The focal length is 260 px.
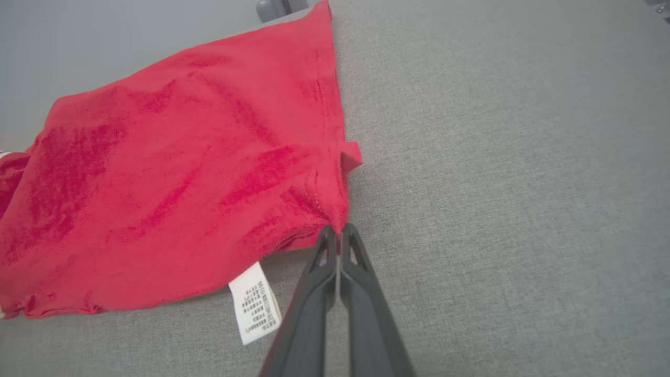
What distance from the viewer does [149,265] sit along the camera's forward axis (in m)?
0.191

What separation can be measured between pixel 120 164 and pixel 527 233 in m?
0.335

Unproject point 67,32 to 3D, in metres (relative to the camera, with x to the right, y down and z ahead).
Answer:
(-0.604, -0.398, 0.541)

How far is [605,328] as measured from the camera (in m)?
0.135

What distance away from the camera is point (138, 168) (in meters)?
0.230

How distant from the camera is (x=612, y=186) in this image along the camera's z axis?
0.159 metres

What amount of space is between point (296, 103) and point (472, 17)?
186 millimetres

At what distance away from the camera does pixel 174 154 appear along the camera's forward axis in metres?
0.226

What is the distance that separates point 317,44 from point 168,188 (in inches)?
7.34

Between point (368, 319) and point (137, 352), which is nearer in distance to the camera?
point (368, 319)

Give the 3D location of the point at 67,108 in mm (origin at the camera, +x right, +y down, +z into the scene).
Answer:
(-292, -110, 268)

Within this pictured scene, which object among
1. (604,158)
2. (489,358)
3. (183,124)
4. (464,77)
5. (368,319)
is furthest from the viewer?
(183,124)

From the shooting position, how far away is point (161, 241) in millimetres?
197

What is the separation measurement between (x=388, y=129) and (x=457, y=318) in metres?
0.138

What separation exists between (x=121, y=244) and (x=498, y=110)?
1.023ft

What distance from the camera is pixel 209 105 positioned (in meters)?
0.238

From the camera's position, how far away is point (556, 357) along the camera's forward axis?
13.3 cm

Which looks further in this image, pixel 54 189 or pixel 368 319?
pixel 54 189

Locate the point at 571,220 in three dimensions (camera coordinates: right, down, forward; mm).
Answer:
(147, 7, 156)

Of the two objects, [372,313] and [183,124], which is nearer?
[372,313]

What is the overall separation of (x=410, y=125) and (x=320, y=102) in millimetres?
76

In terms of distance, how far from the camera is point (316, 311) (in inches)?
2.61

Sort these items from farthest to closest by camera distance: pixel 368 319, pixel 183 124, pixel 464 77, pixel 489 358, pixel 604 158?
pixel 183 124, pixel 464 77, pixel 604 158, pixel 489 358, pixel 368 319
